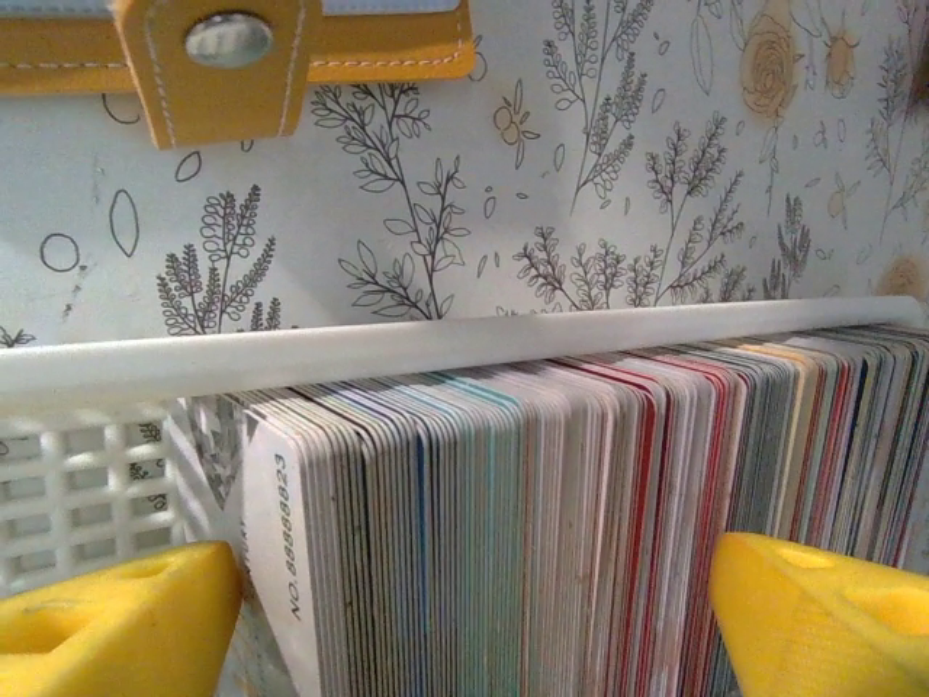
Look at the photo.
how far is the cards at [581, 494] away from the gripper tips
The cards at [581, 494] is 2.1 cm away.
